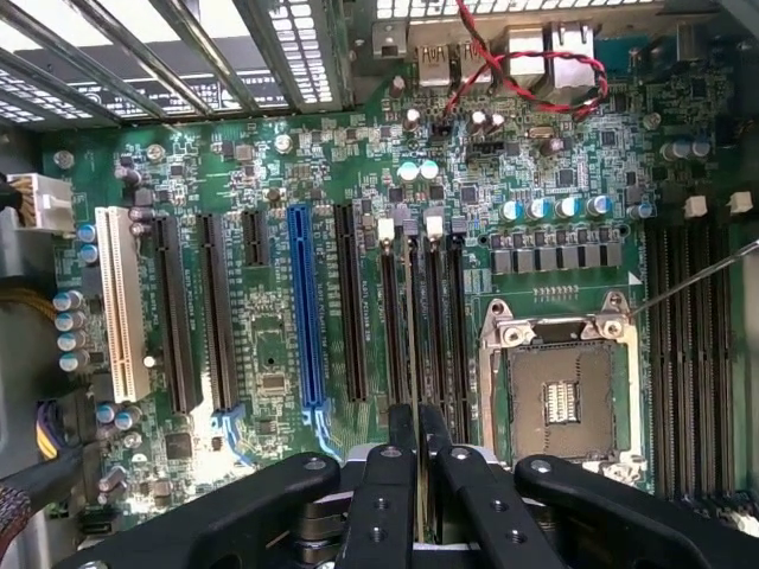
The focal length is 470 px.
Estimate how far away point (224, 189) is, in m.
0.21
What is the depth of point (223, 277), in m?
0.21
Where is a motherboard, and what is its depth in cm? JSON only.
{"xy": [288, 277], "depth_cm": 21.8}
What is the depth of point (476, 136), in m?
0.21
